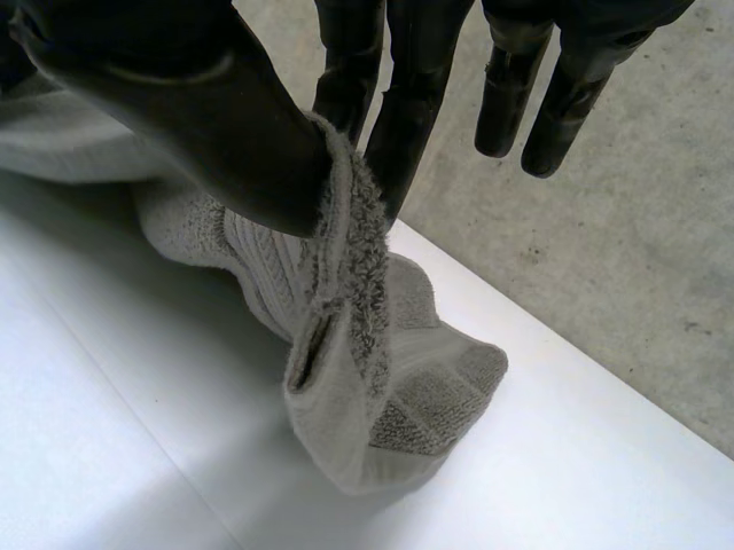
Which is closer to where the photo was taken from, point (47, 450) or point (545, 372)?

Point (47, 450) is closest.

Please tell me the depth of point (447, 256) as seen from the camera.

It's about 27 inches away.

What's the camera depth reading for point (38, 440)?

Approximately 7 inches.

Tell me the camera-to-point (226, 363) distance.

Approximately 10 inches.

